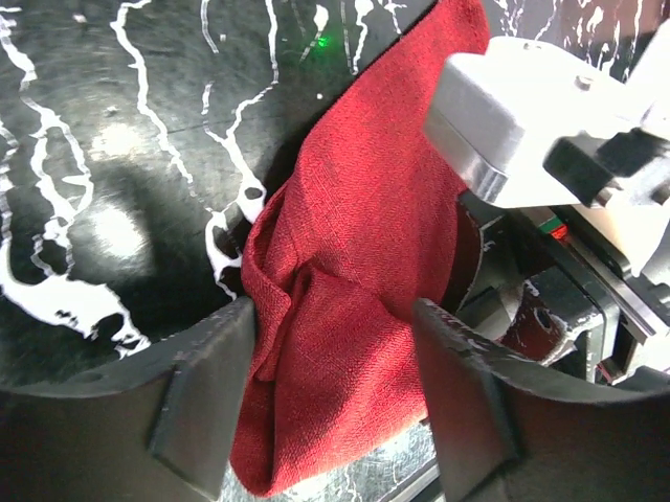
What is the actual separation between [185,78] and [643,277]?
0.15 m

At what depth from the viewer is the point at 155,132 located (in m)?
0.12

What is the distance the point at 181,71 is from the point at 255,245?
2.32 inches

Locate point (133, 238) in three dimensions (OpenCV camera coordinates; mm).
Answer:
(-60, -5, 120)

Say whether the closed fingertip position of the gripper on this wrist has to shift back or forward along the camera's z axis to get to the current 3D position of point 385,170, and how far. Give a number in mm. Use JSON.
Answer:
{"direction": "forward", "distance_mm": 21}

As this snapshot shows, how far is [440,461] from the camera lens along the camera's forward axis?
4.47 inches

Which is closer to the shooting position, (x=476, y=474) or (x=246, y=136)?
(x=476, y=474)

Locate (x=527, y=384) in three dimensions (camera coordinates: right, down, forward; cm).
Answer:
(3.5, 2.4, 7.4)

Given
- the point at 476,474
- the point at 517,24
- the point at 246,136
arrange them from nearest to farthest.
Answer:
the point at 476,474 < the point at 246,136 < the point at 517,24

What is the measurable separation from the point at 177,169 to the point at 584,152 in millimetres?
108

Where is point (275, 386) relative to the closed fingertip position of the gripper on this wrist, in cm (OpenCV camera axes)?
(-2.1, 3.1, 0.5)

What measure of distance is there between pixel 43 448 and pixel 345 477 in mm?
202

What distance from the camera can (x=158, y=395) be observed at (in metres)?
0.07

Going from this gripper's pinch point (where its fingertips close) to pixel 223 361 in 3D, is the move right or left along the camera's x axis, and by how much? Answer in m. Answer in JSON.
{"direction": "left", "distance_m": 0.030}

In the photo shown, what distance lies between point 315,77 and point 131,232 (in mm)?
82

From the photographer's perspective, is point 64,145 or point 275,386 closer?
point 64,145

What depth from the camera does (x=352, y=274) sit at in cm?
16.3

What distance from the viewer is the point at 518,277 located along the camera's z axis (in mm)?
180

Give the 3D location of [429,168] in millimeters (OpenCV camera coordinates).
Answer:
(42, -38, 182)

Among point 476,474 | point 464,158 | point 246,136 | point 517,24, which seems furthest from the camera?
point 517,24

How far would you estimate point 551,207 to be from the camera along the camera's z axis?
0.14 m

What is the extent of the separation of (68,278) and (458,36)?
181mm

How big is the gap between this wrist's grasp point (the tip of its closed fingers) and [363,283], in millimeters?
23

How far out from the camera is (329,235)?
0.507 ft

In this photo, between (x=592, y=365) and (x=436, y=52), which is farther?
(x=436, y=52)

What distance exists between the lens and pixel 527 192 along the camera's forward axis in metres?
0.10

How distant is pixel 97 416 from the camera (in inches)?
2.10
